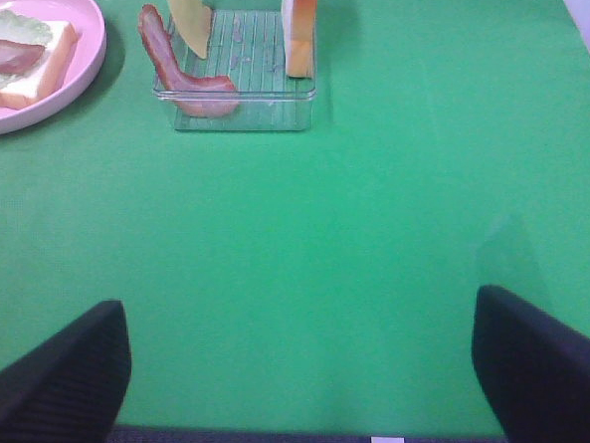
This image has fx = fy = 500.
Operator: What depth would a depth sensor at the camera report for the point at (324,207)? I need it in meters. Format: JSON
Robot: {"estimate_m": 0.393}
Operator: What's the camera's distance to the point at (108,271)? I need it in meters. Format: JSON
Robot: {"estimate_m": 0.363}
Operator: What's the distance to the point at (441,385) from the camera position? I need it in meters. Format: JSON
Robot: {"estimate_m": 0.322}
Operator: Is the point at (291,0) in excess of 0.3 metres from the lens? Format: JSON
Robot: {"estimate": true}
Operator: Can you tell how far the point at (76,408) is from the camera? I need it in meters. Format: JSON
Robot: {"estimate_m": 0.095}
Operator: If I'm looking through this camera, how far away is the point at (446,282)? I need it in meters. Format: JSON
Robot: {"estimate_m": 0.359}
